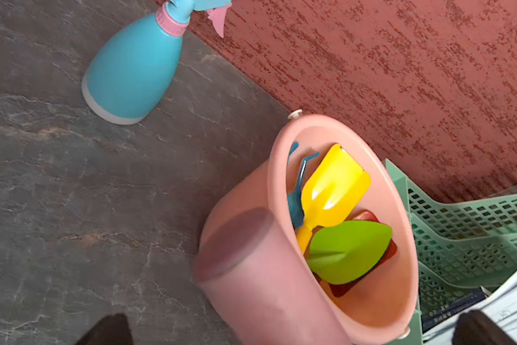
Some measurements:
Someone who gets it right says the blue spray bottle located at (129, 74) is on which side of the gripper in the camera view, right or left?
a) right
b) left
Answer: b)
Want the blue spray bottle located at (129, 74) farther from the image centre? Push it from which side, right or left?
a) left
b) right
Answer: b)
